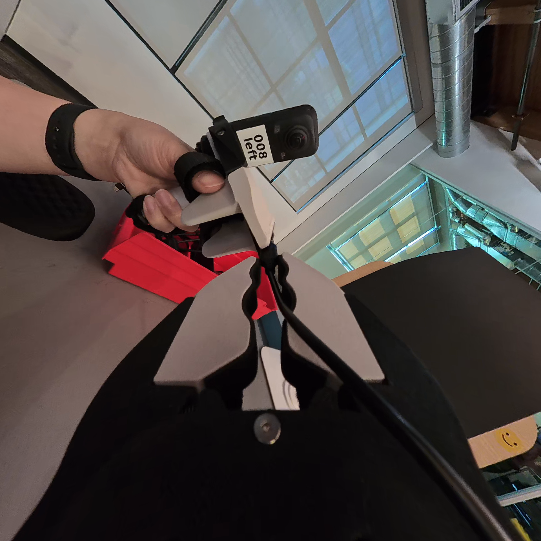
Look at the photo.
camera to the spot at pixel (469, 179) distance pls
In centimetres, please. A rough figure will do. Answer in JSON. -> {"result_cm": 264}
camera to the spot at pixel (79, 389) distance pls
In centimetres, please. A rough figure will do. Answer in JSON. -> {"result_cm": 23}
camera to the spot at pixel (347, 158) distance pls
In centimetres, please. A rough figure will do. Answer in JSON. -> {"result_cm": 332}
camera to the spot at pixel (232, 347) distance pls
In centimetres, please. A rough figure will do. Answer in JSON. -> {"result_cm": 7}
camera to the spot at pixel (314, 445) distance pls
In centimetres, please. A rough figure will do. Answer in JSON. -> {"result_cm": 5}
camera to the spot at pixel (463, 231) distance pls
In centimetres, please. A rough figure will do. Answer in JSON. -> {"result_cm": 388}
